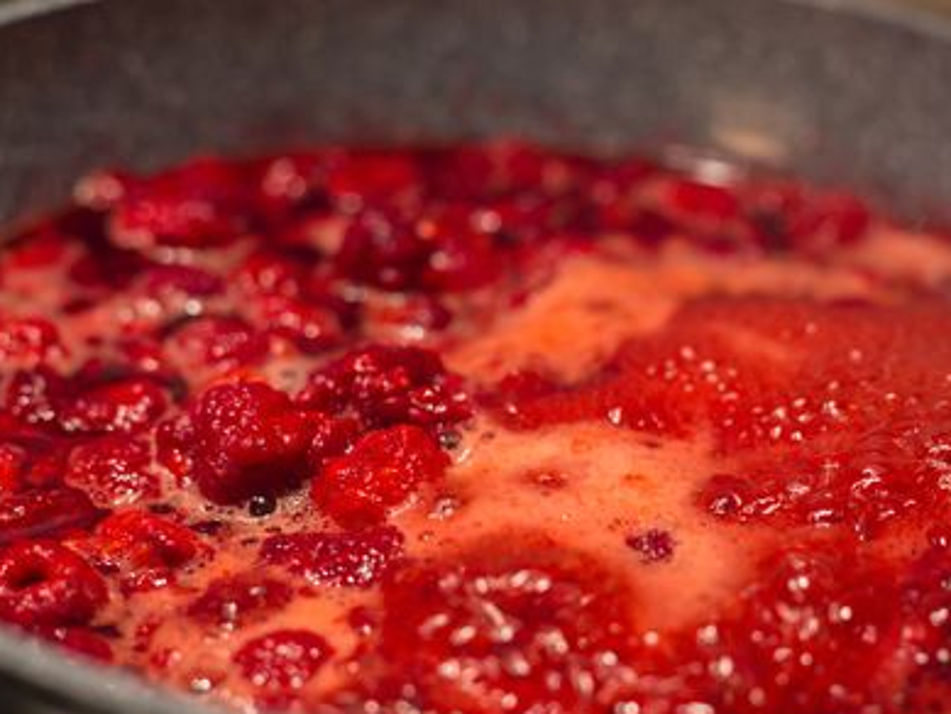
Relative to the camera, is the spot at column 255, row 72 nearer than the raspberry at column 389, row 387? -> no
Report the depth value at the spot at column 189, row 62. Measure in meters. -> 0.416 meters
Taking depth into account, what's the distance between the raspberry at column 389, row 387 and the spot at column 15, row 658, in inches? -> 3.9 inches
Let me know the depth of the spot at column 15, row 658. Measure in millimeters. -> 255 millimeters
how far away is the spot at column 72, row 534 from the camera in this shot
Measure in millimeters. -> 322 millimeters
